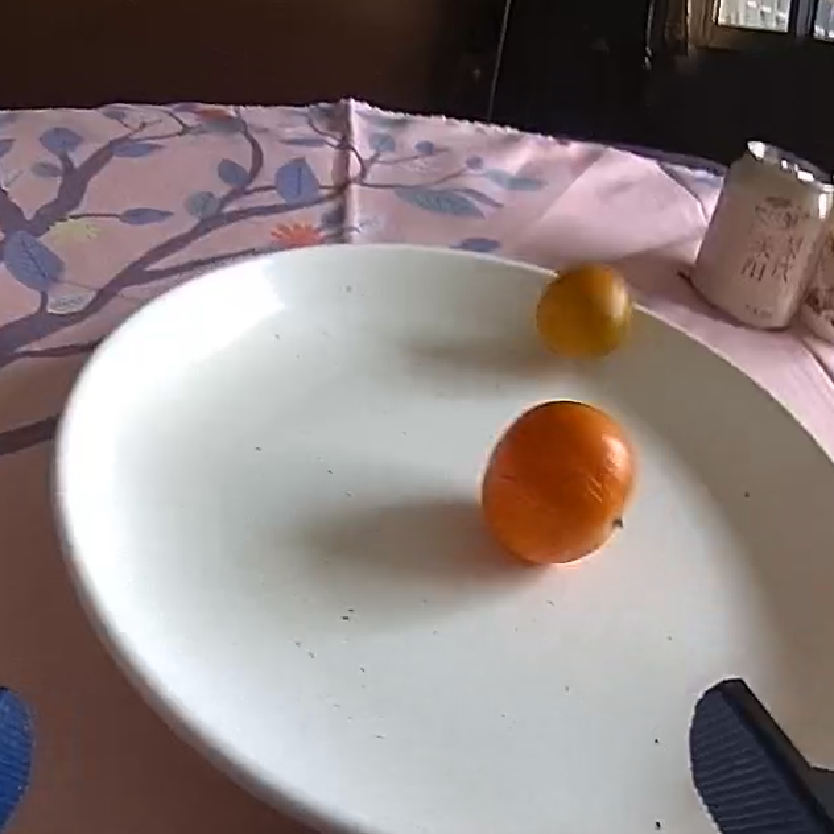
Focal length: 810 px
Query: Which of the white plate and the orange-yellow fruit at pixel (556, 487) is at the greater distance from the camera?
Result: the white plate
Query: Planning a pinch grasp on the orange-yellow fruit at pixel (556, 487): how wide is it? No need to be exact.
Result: ~0.04 meters
